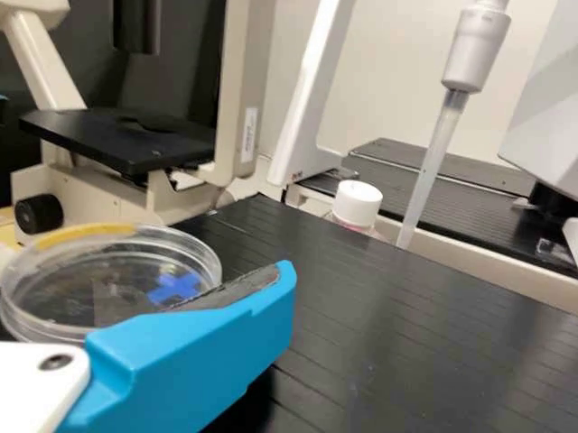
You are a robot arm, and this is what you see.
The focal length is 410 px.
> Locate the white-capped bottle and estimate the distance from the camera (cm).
<357, 203>, 35.5 cm
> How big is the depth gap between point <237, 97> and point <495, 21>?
7.5 cm
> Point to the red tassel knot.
not in view
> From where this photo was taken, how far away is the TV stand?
not in frame
